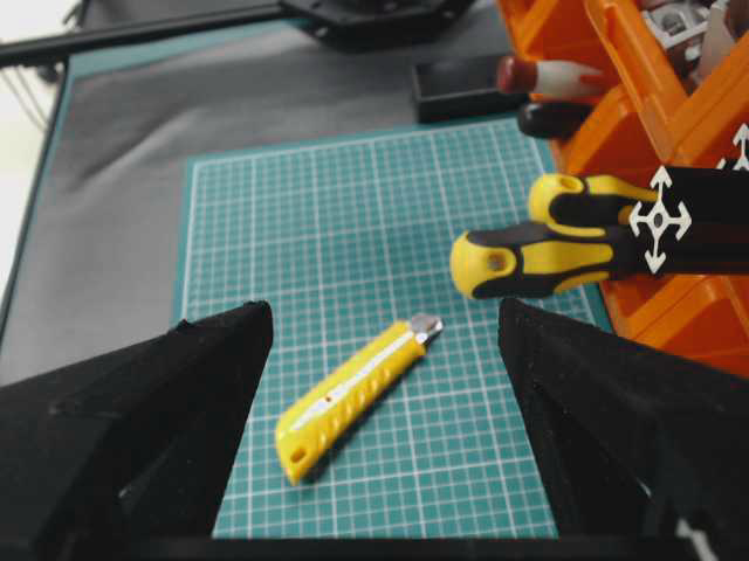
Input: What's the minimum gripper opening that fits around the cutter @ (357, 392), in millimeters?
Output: 33 millimeters
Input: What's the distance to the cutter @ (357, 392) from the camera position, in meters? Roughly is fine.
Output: 0.46 meters
